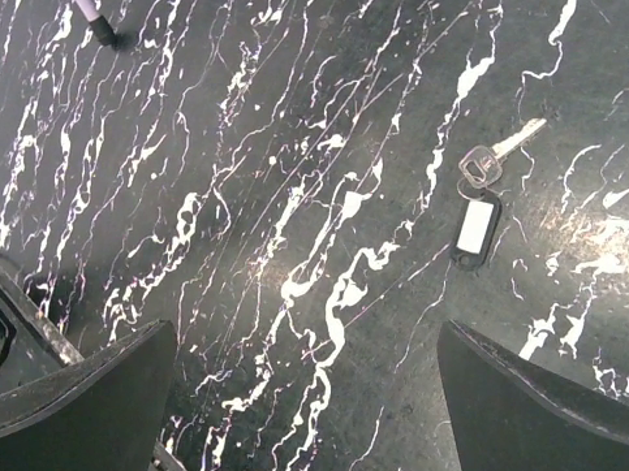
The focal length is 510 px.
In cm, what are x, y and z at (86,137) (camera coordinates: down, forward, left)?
(-10.2, 53.7, 23.8)

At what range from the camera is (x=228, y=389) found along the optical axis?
0.392 metres

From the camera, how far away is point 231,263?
0.406 metres

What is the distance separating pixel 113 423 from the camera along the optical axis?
101 mm

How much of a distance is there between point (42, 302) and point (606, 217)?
53.6cm

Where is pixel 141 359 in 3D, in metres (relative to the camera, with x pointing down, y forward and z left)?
(0.029, 0.118, 0.041)

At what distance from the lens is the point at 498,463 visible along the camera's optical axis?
0.100 meters

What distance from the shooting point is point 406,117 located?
34.0cm

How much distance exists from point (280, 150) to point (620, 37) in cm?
22.6

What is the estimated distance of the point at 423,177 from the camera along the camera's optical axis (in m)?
0.328

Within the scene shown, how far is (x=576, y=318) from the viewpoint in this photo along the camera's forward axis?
10.63 inches

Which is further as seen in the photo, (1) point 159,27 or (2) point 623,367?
(1) point 159,27

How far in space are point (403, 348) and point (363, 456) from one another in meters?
0.076

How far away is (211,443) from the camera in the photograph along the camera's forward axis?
0.394m

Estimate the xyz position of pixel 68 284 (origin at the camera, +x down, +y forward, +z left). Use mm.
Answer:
(51, 524, 256)

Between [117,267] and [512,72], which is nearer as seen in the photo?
[512,72]

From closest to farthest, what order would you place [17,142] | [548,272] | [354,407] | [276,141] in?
[548,272], [354,407], [276,141], [17,142]

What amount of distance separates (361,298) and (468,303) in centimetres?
7.1

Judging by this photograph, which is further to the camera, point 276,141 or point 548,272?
point 276,141

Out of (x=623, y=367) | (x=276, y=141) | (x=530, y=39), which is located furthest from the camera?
(x=276, y=141)

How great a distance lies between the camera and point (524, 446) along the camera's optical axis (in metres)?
0.089

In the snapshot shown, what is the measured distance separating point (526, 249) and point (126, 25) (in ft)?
1.456

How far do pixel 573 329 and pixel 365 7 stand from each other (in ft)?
0.838
